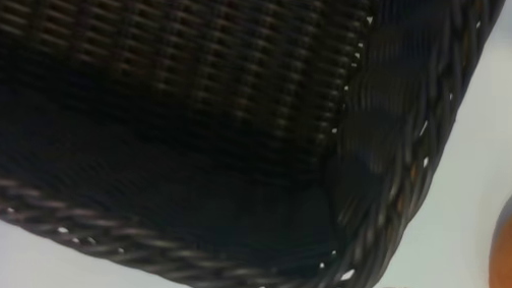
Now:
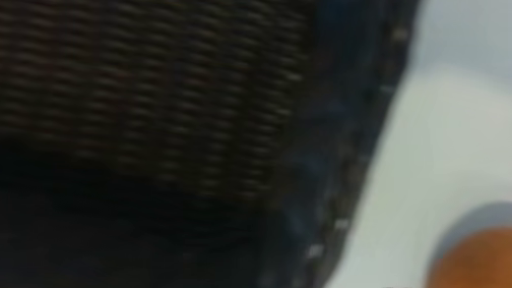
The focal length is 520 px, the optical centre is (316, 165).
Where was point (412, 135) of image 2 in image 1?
[481, 90]
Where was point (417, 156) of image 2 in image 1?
[484, 111]
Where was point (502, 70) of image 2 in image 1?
out of view
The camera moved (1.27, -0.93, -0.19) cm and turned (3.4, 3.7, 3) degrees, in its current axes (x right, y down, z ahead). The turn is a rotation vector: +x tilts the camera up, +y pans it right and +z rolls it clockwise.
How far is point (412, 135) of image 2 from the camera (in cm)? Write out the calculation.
Same point in image 1: (481, 90)
Lens distortion: small
With the camera's turn undone = (481, 90) rotated by (-3.4, -3.7, -3) degrees = (440, 115)
Parallax in x = 440 - 412 = 28 px
Pixels from centre = 440 - 316 = 124 px
Depth = (focal length * move right - pixels from centre * move ahead) / parallax = (520 * 1.27 - 124 * (-0.19)) / 28 = (660.4 - (-23.56)) / 28 = 683.96 / 28 = 24.4 cm
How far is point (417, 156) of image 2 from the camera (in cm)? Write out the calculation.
Same point in image 1: (484, 111)
Lens distortion: small
With the camera's turn undone = (484, 111) rotated by (-3.4, -3.7, -3) degrees = (445, 135)
Parallax in x = 445 - 417 = 28 px
Pixels from centre = 445 - 316 = 129 px
Depth = (focal length * move right - pixels from centre * move ahead) / parallax = (520 * 1.27 - 129 * (-0.19)) / 28 = (660.4 - (-24.51)) / 28 = 684.91 / 28 = 24.5 cm
